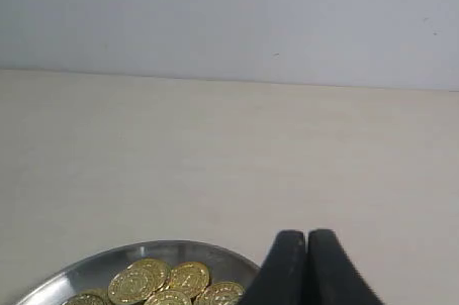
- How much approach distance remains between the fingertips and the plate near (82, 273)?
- 21.7 cm.
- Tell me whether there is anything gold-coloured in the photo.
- Yes, there are gold-coloured coins in the photo.
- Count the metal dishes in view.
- There is one metal dish in view.
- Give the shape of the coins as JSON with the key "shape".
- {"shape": "round"}
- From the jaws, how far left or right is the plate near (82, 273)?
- 16.4 cm to the left.
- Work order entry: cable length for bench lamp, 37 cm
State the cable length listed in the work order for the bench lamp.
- The listed cable length for the bench lamp is 37 cm.
